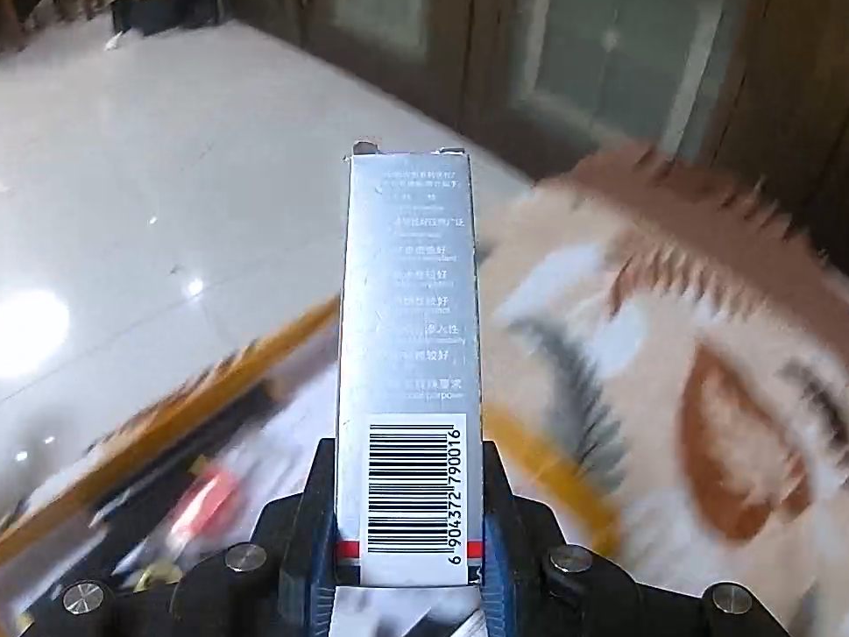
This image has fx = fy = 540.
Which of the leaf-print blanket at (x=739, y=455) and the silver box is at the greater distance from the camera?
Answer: leaf-print blanket
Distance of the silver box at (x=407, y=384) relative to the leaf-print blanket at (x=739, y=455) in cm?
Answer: 30
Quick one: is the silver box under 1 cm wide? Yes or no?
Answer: No
